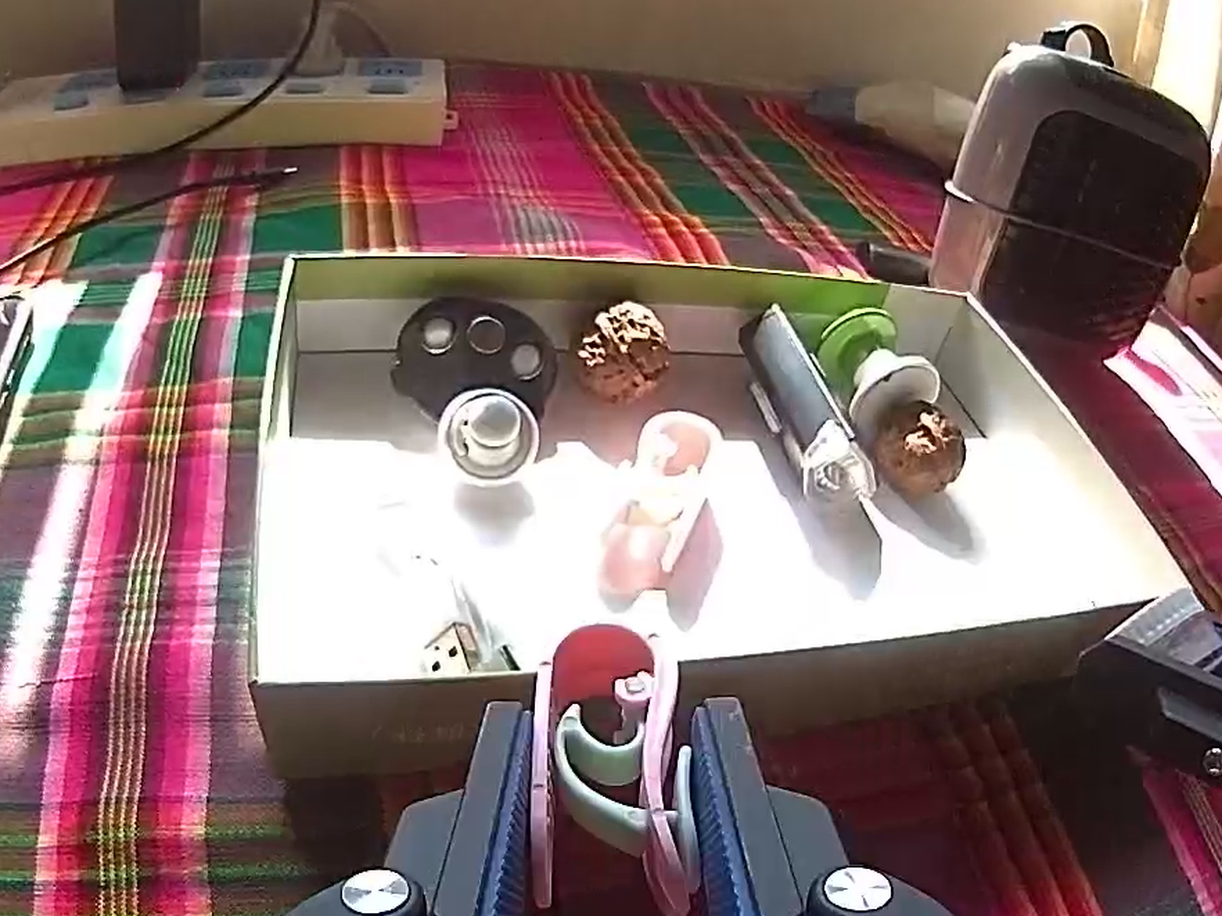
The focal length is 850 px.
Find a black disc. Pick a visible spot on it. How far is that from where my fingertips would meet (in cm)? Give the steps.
Where the fingertips would meet: at (608, 732), depth ~ 13.1 cm
Black disc: at (474, 352), depth ~ 23.6 cm
Forward = object depth - fingertip depth = 23.6 - 13.1 = 10.5 cm
Right of the fingertips ~ -3.8 cm
Down from the fingertips ~ -7.9 cm
Distance = sqrt(forward**2 + right**2 + down**2) = sqrt(10.5**2 + (-3.8)**2 + (-7.9)**2) = 13.7 cm
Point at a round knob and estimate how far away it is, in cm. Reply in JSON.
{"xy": [491, 435], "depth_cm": 21.7}
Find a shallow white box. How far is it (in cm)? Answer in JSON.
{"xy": [904, 664], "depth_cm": 17.8}
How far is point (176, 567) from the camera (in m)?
0.19
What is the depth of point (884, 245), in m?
0.38
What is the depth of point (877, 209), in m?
0.44
